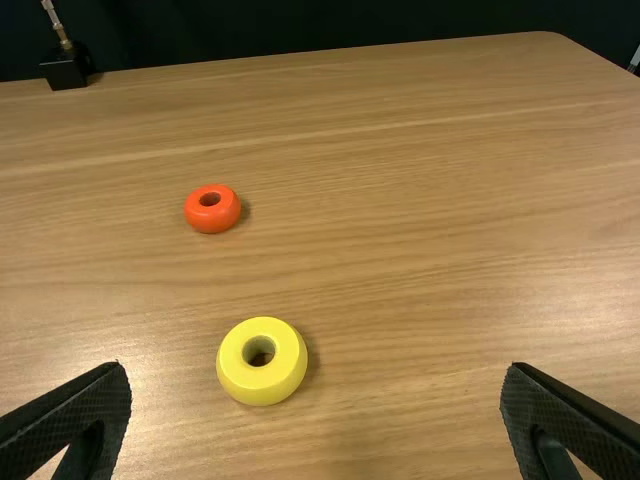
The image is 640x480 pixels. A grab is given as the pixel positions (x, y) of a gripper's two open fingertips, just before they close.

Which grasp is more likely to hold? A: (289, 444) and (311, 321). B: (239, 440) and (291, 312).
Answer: B

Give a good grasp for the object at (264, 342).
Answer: [[201, 389], [323, 349]]

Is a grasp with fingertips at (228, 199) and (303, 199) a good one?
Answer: No

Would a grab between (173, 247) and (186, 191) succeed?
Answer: No

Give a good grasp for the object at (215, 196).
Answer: [[173, 226], [254, 204]]

